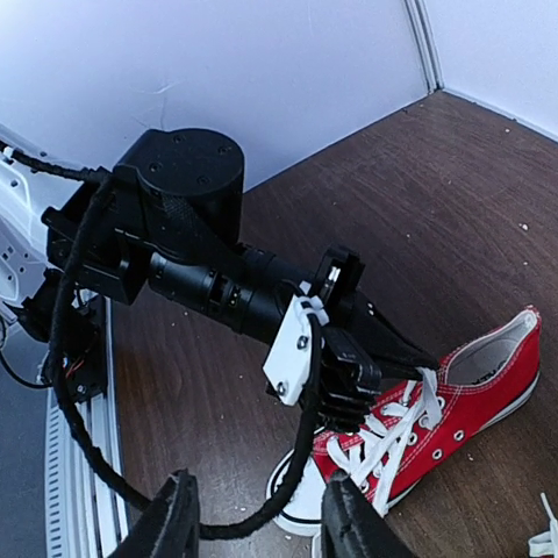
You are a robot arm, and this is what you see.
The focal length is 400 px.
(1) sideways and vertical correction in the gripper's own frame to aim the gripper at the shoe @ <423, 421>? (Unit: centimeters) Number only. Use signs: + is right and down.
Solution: [11.5, 10.0]
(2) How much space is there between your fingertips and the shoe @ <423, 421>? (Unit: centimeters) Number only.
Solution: 19.3
